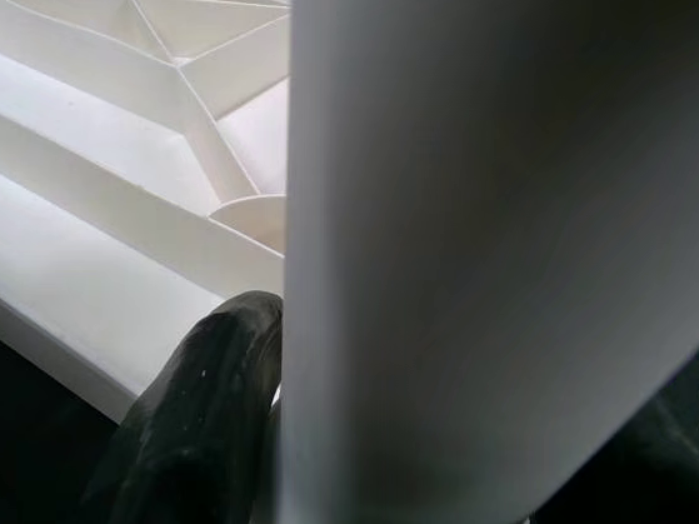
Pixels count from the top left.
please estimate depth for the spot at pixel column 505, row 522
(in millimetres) Somewhere near 62 millimetres.
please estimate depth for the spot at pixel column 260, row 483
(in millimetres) Somewhere near 67 millimetres.
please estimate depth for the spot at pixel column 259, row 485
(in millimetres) Somewhere near 67 millimetres.
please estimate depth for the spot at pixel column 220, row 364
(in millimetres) Somewhere near 64 millimetres.
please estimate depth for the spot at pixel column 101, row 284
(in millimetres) Somewhere near 149 millimetres.
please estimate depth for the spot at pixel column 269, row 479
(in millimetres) Somewhere near 67 millimetres.
